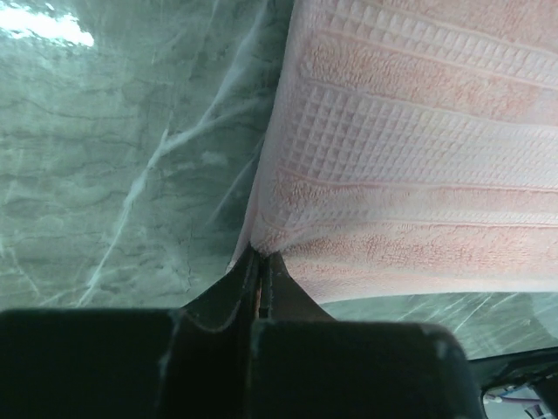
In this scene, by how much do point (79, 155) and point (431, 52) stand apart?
0.114 metres

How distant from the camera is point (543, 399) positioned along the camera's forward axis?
0.431m

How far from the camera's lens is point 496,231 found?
19.0 cm

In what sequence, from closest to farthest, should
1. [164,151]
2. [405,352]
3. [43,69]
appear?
[405,352] < [43,69] < [164,151]

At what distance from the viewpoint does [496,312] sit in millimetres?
282

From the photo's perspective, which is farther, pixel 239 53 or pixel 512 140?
pixel 512 140

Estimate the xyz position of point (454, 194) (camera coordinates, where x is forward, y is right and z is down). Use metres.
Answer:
(0.160, 0.084, -0.008)

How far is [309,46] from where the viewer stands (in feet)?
0.314

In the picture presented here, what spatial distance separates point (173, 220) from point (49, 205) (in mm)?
41

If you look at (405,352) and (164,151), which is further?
(164,151)

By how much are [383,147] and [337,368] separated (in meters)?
0.110

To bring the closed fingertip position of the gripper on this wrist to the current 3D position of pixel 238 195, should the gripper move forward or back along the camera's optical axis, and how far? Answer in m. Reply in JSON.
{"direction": "back", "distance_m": 0.020}

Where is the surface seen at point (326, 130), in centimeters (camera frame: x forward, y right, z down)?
(11.6, 1.7, -2.8)

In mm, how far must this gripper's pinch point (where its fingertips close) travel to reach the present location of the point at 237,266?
36

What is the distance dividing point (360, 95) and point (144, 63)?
6.5cm

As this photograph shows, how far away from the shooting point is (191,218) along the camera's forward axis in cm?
13.1

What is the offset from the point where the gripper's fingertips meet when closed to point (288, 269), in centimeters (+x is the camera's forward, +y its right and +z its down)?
(1.0, 1.1, 0.9)

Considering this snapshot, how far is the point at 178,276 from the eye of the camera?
0.152m

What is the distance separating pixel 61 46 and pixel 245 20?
0.046 metres

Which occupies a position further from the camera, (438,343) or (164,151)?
(164,151)

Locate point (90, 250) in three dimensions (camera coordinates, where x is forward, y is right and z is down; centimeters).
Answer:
(13.0, -7.2, 1.5)

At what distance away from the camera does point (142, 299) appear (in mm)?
158

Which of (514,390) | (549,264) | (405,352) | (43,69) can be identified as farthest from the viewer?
(514,390)

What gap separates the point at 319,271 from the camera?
0.170 meters

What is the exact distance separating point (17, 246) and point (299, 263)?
0.111 meters

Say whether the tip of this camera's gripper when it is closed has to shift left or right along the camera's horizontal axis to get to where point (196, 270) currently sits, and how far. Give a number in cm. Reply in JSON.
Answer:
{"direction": "left", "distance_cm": 3.0}

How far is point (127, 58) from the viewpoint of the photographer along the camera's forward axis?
0.088 meters
